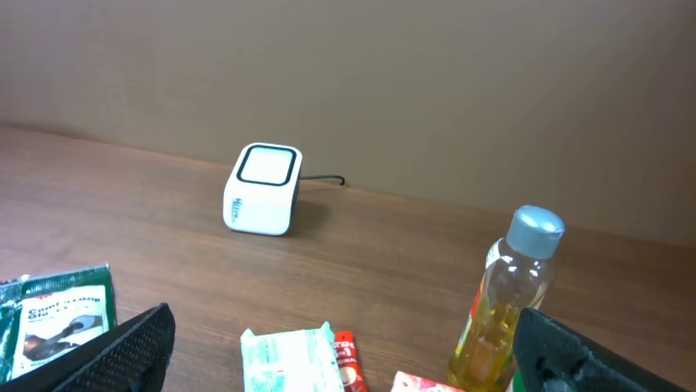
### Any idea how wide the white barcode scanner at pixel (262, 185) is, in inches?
about 3.7 inches

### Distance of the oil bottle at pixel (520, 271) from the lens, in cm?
about 23.5 centimetres

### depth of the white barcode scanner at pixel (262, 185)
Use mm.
about 462 millimetres

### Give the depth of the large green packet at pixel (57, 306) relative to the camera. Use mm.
about 308 millimetres

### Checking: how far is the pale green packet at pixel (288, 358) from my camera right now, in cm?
about 26.5 centimetres

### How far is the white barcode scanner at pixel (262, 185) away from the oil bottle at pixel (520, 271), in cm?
about 32.6 centimetres

